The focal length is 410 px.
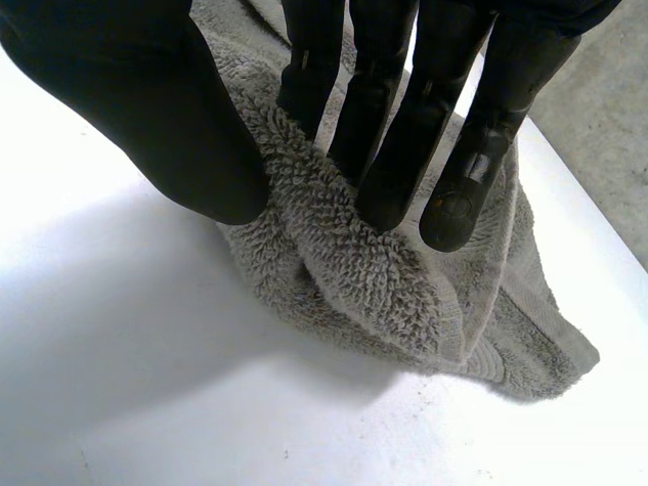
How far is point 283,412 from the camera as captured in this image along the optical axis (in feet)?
0.502

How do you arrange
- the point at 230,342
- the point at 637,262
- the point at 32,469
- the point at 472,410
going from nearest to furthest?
the point at 32,469 < the point at 230,342 < the point at 472,410 < the point at 637,262

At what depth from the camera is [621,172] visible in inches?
23.00

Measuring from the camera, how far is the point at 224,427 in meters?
0.139

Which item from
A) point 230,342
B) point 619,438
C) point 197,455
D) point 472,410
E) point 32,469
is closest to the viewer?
point 32,469

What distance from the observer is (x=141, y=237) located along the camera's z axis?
15.6 cm

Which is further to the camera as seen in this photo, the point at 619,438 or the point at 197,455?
the point at 619,438

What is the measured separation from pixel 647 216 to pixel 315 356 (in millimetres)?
619

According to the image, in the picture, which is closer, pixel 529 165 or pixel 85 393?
pixel 85 393

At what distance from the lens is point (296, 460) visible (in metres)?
0.147

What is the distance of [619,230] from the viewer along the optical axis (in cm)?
59.7

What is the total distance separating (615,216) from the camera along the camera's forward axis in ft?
1.964

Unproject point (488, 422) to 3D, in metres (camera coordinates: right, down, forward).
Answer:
(0.089, 0.097, 0.217)

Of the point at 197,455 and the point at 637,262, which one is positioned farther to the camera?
the point at 637,262

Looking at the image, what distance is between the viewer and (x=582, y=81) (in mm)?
596

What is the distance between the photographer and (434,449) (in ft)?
0.612

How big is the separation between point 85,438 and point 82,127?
120 millimetres

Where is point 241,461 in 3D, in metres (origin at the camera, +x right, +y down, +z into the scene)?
(-0.028, 0.074, 0.136)

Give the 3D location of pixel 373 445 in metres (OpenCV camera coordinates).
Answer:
(0.021, 0.085, 0.169)

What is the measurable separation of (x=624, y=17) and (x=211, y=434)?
71.9 cm

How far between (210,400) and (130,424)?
0.026 m

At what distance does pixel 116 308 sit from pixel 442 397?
15.9cm

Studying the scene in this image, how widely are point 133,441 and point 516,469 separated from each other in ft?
0.629
